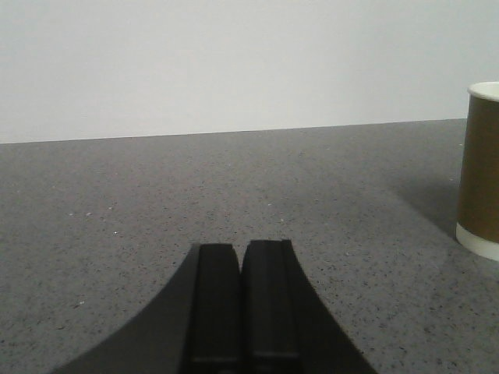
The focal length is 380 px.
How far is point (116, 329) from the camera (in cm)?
23.9
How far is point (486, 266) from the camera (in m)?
0.302
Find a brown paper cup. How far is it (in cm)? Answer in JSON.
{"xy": [479, 172], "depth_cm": 31.0}
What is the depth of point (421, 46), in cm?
65.4
